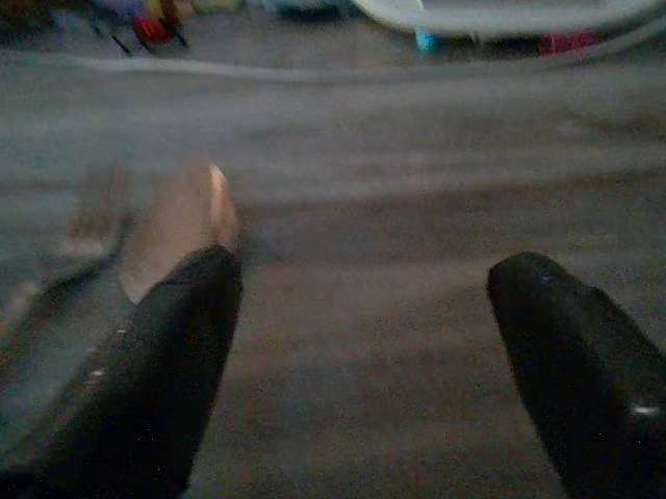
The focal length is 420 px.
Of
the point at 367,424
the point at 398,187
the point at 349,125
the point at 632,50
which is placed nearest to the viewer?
the point at 367,424

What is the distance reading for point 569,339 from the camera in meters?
0.07

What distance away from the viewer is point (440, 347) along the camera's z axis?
12.7 cm

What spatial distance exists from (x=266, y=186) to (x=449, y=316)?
104 mm

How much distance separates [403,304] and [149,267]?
90 millimetres

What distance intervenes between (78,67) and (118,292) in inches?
10.45

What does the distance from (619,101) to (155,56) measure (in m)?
0.33

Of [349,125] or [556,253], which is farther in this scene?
[349,125]

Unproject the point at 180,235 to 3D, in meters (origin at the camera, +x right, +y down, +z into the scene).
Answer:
(-0.056, -0.002, 0.154)

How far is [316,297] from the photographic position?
0.14 meters

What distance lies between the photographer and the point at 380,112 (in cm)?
24.9

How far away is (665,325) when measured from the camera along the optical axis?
130 mm

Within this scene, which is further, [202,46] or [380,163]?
[202,46]

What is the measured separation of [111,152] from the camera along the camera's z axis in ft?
0.74

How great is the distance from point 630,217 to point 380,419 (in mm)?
134

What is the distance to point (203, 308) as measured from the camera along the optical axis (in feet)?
0.25

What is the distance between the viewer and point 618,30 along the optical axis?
11.49 inches

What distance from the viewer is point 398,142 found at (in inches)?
8.73

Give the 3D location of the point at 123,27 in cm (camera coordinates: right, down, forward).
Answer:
(-19.7, -20.2, 39.7)

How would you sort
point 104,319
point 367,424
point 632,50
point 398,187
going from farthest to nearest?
point 632,50, point 398,187, point 104,319, point 367,424

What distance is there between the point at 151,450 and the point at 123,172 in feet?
0.59

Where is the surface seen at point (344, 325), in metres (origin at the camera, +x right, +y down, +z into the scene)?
(0.004, 0.027, 0.135)

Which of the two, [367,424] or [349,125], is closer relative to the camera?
[367,424]
